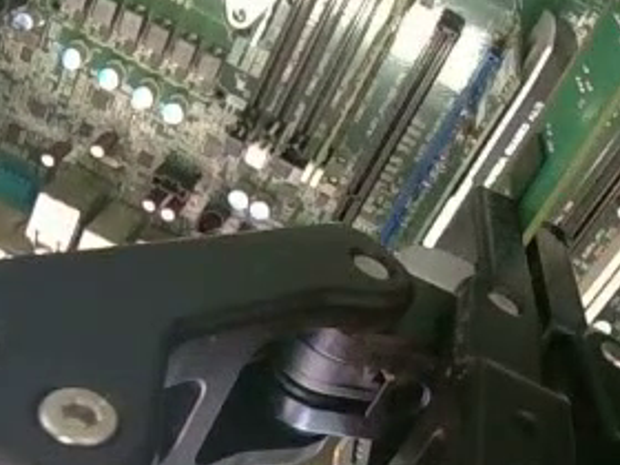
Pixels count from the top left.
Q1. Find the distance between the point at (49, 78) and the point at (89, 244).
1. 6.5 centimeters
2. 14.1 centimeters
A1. 1

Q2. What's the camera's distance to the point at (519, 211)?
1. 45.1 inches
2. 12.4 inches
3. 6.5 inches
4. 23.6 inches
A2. 3

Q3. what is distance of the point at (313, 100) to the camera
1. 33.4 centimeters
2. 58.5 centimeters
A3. 1

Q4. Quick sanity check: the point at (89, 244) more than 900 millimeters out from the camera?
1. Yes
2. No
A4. 2

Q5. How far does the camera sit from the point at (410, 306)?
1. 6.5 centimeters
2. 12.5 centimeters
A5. 2

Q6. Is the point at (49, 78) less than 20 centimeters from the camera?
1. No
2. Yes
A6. 1

